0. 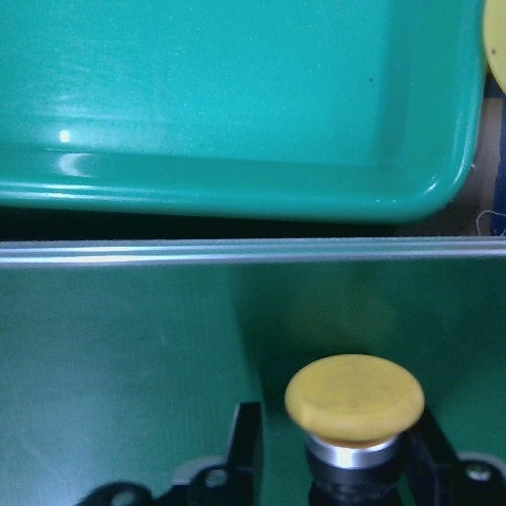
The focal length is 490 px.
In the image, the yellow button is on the right.
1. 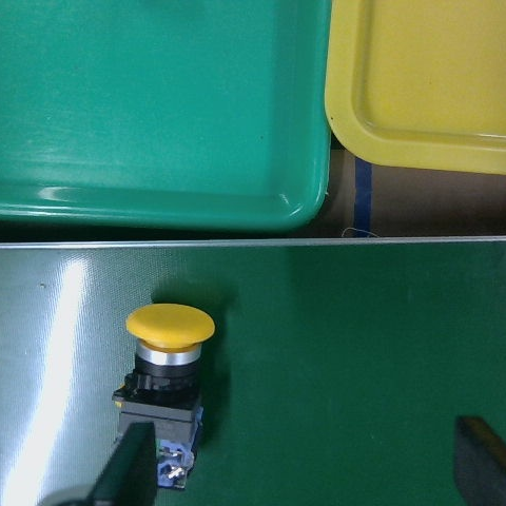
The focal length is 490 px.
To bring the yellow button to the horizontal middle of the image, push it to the right.
